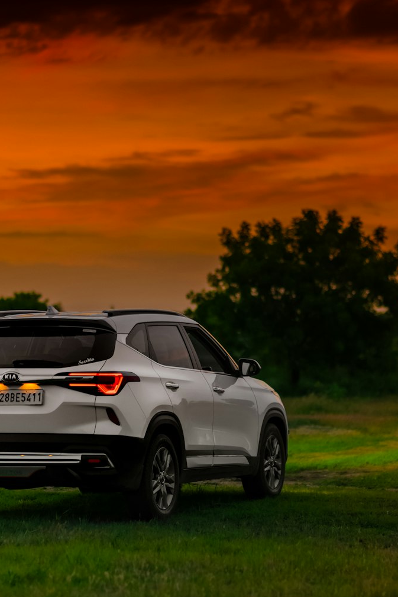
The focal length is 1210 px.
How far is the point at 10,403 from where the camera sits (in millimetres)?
10905

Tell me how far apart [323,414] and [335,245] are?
78.4 feet

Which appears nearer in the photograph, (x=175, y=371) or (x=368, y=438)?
(x=175, y=371)

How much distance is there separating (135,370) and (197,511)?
209 cm

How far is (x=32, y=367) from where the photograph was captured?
35.9 ft

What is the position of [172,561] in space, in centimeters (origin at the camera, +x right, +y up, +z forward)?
(-18, -183, 839)

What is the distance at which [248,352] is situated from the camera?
209 feet

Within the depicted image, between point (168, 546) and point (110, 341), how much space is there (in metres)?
2.49

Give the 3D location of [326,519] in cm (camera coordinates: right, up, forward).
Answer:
(121, -210, 1149)

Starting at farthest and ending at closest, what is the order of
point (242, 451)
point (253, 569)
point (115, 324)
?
point (242, 451)
point (115, 324)
point (253, 569)

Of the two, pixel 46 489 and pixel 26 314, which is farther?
pixel 46 489

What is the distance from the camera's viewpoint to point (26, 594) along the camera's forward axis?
7.07 m

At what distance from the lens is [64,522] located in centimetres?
1099

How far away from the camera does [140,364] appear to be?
36.9ft

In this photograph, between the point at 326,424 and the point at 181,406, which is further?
the point at 326,424

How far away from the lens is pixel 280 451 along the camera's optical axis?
1467 centimetres

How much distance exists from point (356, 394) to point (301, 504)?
160ft

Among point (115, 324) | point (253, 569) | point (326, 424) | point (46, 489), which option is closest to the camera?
point (253, 569)

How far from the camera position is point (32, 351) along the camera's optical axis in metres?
11.3

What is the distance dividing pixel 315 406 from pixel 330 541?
35.7 meters

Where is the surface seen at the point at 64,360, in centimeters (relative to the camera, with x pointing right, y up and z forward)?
(-122, -56, 1097)

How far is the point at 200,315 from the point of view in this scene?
74906mm

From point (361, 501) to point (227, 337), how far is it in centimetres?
5184
